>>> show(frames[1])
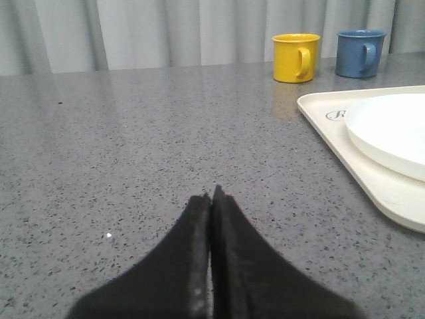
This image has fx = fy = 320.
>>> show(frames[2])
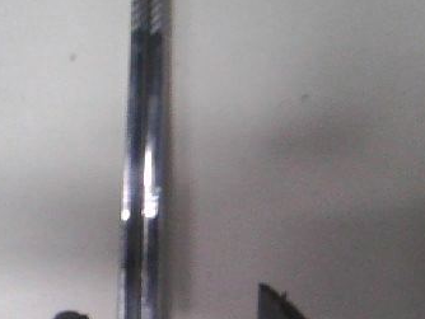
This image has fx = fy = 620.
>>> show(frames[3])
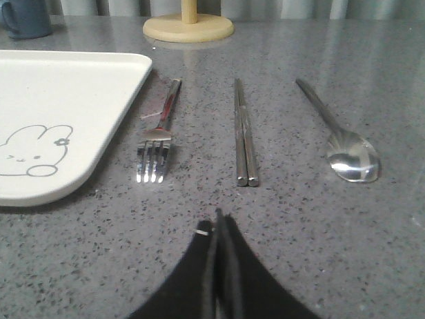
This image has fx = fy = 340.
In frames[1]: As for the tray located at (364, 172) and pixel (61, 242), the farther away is the tray located at (364, 172).
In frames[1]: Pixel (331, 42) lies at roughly 27.4 in from the camera.
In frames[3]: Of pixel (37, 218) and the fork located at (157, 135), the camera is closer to pixel (37, 218).
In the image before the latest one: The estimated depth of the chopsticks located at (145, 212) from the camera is 6.1 in.
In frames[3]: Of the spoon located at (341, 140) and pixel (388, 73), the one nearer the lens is the spoon located at (341, 140).
